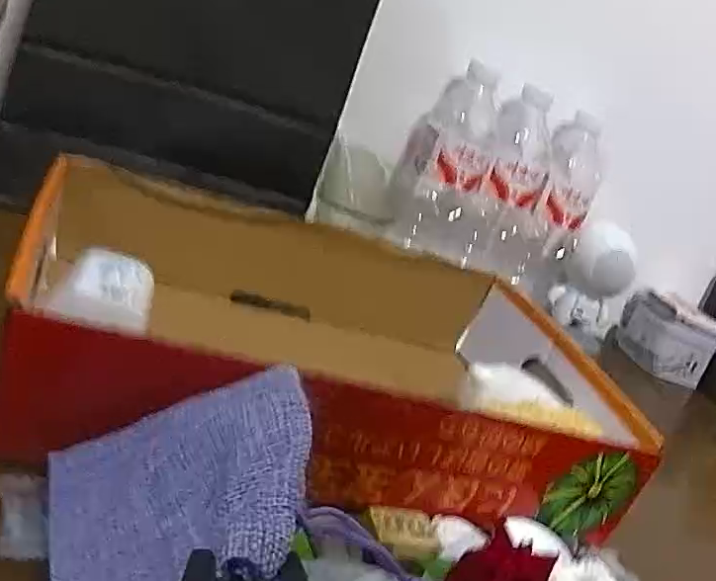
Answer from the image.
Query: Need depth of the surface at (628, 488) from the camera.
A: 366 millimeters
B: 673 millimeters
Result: A: 366 millimeters
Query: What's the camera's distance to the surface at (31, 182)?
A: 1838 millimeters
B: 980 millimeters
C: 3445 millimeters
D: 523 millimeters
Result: D: 523 millimeters
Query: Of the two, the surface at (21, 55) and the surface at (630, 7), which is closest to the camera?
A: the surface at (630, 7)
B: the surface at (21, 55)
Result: B: the surface at (21, 55)
